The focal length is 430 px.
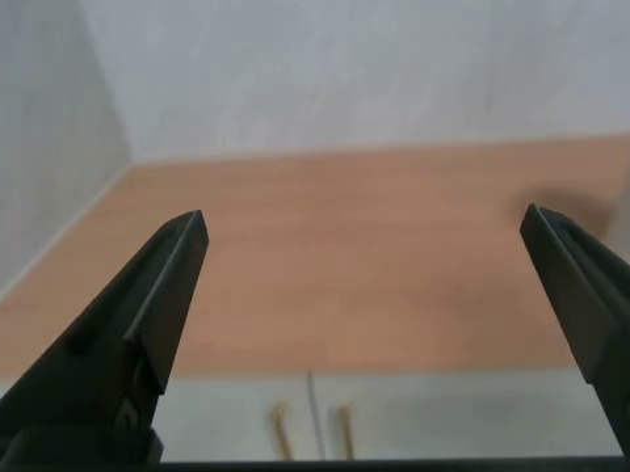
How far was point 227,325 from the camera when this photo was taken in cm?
51.6

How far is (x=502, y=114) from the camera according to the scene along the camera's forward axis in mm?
907

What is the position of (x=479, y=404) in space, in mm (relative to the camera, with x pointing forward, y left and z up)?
(501, -200, -204)

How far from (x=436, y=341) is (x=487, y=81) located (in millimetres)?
636

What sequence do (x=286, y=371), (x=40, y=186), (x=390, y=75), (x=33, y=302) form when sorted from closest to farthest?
(x=286, y=371)
(x=33, y=302)
(x=40, y=186)
(x=390, y=75)

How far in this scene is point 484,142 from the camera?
0.942 m

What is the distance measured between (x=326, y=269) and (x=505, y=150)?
553 millimetres

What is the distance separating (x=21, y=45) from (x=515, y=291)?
0.820 metres

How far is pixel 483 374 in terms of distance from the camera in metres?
0.457

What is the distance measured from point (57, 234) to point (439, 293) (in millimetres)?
629

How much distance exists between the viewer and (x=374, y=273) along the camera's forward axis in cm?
57.7

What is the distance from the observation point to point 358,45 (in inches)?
33.06

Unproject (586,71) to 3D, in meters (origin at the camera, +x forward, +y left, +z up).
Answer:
(0.846, -0.560, 0.341)

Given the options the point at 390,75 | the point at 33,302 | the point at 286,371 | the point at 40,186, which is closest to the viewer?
the point at 286,371

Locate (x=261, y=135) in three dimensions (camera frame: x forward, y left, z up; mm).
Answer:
(960, 116, 224)

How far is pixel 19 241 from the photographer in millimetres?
663

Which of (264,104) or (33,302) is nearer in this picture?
(33,302)

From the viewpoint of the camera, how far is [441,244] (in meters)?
0.621

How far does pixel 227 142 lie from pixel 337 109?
10.19 inches

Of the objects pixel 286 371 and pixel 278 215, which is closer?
pixel 286 371

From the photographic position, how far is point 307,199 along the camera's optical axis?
0.766 meters

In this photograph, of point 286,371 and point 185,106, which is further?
point 185,106

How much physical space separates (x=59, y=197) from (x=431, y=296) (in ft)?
2.126
